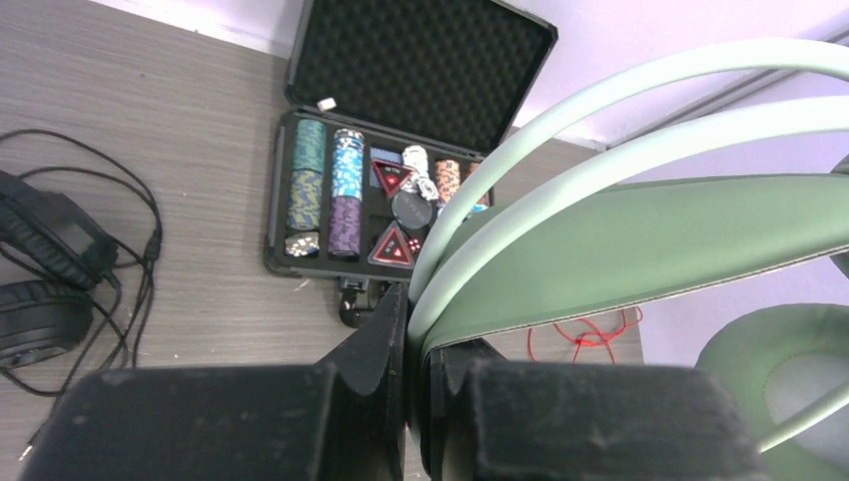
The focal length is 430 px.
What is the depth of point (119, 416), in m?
0.034
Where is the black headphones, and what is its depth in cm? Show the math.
Location: (48, 227)
Edge pixels: (58, 193), (58, 354)
Size in the image = 354 - 193 = 161 px
Physical size ~ 14.4 cm
Distance = focal length * physical size / size in the image = 430 * 14.4 / 161 = 38.5 cm
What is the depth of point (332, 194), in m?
0.546
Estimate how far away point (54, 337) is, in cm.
36.0
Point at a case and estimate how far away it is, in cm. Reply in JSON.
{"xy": [426, 65], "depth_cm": 59.2}
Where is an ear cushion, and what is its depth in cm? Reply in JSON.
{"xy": [45, 310], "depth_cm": 35.5}
